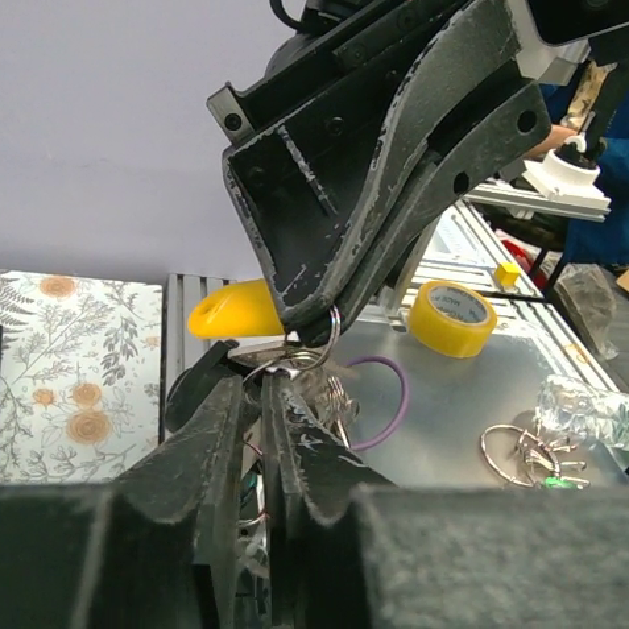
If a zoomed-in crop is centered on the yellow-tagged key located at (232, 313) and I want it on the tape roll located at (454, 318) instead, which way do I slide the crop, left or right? Right.
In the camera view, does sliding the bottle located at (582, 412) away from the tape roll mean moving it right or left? Right.
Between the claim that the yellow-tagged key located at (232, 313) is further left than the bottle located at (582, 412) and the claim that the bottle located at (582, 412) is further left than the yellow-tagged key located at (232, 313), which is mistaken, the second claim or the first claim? The second claim.
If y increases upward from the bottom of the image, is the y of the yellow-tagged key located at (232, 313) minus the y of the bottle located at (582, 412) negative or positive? Positive.
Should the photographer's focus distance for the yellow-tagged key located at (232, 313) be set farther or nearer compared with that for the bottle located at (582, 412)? Nearer.
